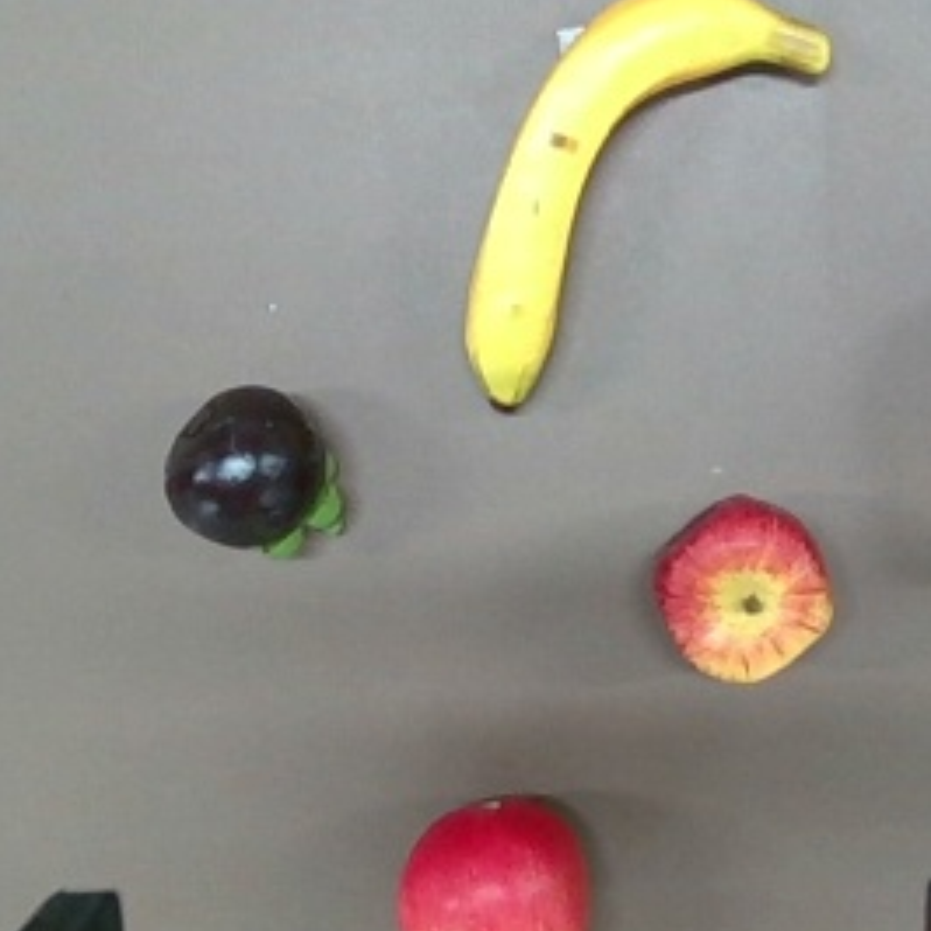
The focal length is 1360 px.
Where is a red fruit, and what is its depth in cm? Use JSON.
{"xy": [495, 894], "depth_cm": 50.9}
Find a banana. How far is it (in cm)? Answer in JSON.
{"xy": [673, 36], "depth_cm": 50.5}
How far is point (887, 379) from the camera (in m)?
0.550
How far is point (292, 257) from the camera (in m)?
0.550
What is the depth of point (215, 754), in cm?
57.0
